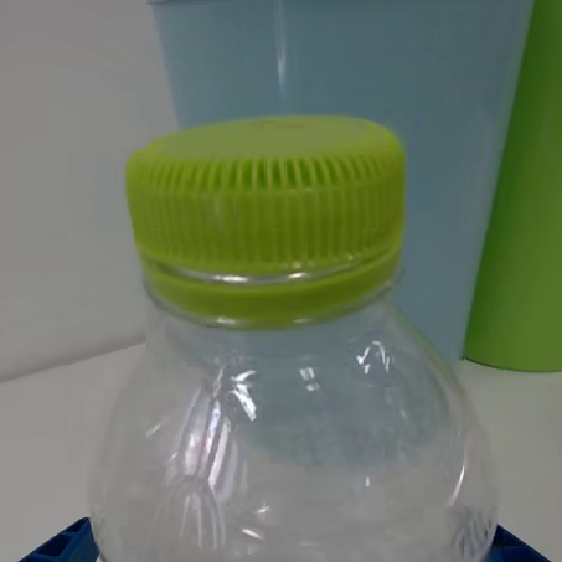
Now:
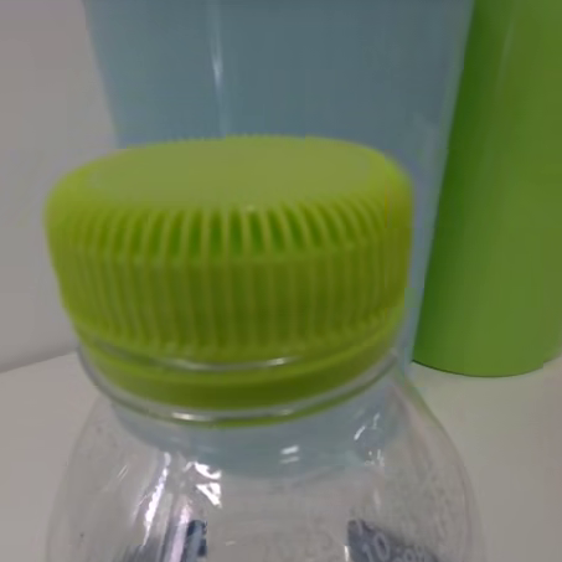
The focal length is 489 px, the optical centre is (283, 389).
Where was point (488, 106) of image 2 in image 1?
[546, 95]
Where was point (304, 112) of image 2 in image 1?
[365, 105]
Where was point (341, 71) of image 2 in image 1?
[403, 63]
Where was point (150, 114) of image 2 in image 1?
[214, 113]
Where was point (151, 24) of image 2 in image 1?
[220, 25]
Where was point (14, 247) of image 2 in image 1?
[74, 247]
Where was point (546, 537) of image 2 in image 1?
out of view
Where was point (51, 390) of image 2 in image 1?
[106, 384]
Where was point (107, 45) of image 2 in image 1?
[175, 48]
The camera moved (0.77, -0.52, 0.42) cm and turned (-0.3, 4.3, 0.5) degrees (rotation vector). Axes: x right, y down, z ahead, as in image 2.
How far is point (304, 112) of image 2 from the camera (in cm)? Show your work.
In image 1: (365, 105)
Lens distortion: small
Corrected for the turn = (365, 105) rotated by (0.3, -4.3, -0.5) degrees = (325, 104)
Shift in x = 325 - 304 = 21 px
Pixels from centre = 325 - 283 = 42 px
Depth = (focal length · move right - pixels from centre · move ahead) / shift = (489 · 0.77 - 42 · 0.42) / 21 = (376.53 - 17.64) / 21 = 358.89 / 21 = 17.1 cm
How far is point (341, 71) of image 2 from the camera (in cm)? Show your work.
In image 1: (403, 63)
Lens distortion: small
Corrected for the turn = (403, 63) rotated by (0.3, -4.3, -0.5) degrees = (362, 63)
Shift in x = 362 - 341 = 21 px
Pixels from centre = 362 - 283 = 79 px
Depth = (focal length · move right - pixels from centre · move ahead) / shift = (489 · 0.77 - 79 · 0.42) / 21 = (376.53 - 33.18) / 21 = 343.35 / 21 = 16.4 cm
